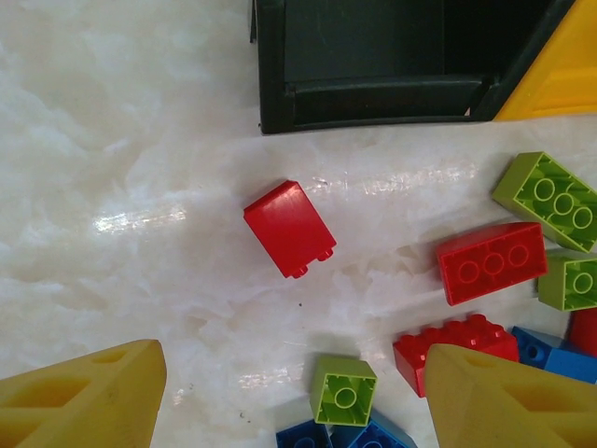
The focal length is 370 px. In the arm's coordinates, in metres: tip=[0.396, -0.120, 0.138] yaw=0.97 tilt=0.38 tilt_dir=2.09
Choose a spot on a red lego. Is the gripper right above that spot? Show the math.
Red lego: at (284, 221)
Spot straight below the gripper: (258, 262)
Gap right in the picture ≈ 0.010 m
Gap up in the picture ≈ 0.028 m
Picture right, in the arm's axes = (cos(yaw), sin(yaw)) = (cos(0.97), sin(0.97)) = (0.565, 0.825)
Picture up, in the arm's axes = (-sin(yaw), cos(yaw)) = (-0.825, 0.565)
Move = gap right × picture right + gap up × picture up = 0.010 × (0.565, 0.825) + 0.028 × (-0.825, 0.565) = (-0.017, 0.024) m
New position = tip + move = (0.396, -0.120) + (-0.017, 0.024) = (0.379, -0.096) m
Length of the move = √((-0.017)² + 0.024²) = 0.029 m
Lined up (within 0.02 m)? 0.029 ≥ 0.02, so no
